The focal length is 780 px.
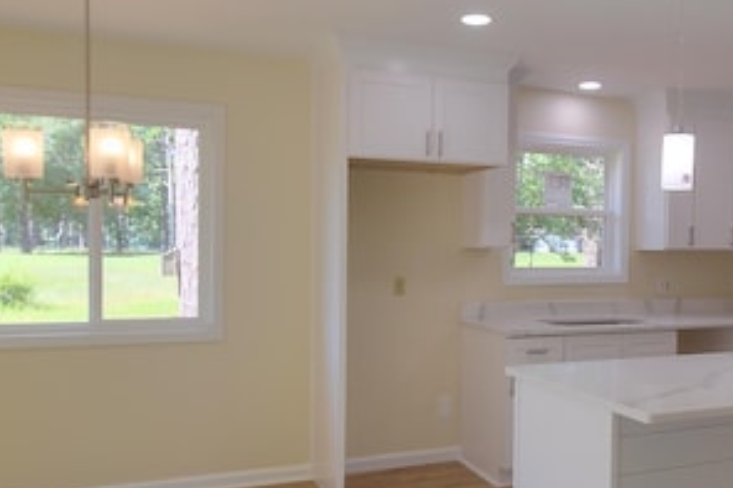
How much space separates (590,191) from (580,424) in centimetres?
310

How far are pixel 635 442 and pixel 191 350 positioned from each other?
2729 mm

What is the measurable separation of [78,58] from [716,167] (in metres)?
4.03

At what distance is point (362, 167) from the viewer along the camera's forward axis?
4.71 metres

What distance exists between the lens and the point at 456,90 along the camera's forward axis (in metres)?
4.30

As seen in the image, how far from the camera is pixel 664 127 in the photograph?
16.6 ft

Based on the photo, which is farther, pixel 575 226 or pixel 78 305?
pixel 575 226

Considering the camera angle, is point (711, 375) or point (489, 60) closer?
point (711, 375)

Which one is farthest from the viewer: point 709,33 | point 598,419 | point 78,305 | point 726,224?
point 726,224

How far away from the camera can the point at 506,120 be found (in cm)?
442

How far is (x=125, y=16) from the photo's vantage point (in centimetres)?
388

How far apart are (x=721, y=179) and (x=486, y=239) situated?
1848 mm

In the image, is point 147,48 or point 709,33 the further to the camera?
point 147,48

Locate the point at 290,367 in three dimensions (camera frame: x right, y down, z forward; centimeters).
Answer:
(-42, 74, 462)

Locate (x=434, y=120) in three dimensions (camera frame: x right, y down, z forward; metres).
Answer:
(0.39, -0.67, 4.26)

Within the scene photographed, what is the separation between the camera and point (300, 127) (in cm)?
465

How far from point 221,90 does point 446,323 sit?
76.1 inches

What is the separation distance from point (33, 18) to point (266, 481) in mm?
2691

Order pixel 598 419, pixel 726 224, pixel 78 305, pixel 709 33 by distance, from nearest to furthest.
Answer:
pixel 598 419 < pixel 709 33 < pixel 78 305 < pixel 726 224

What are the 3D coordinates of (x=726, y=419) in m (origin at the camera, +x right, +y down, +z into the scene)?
(1.27, 0.62, 2.56)

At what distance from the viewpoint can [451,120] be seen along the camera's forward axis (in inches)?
169

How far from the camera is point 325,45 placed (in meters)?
4.23

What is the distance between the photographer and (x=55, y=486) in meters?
4.24
